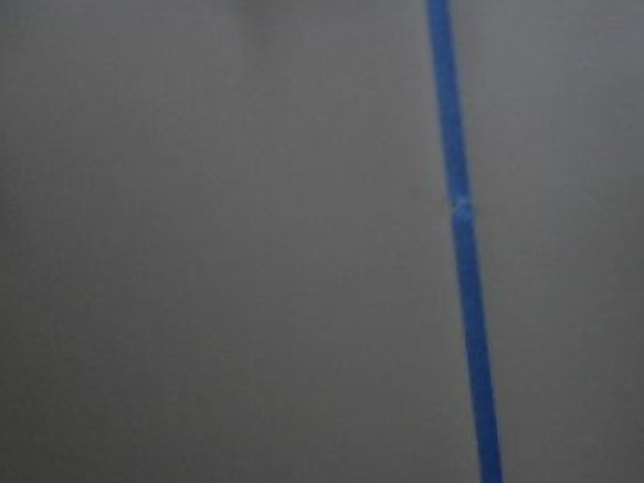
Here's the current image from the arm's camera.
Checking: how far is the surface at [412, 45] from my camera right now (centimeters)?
35.8 centimetres

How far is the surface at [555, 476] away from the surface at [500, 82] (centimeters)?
17.8 centimetres

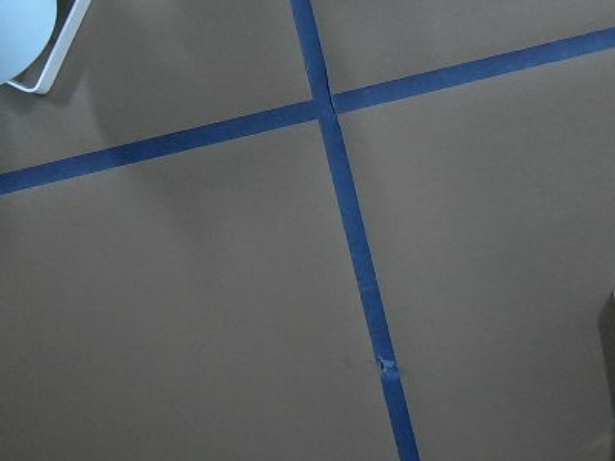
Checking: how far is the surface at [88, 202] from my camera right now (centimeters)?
36.0 centimetres

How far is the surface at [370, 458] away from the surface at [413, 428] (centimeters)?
2.7 centimetres

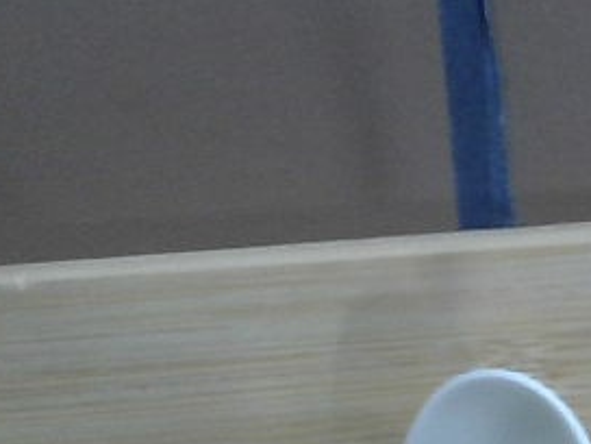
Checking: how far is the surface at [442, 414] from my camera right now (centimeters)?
14.9 centimetres

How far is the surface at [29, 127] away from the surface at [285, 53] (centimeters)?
4.5 centimetres

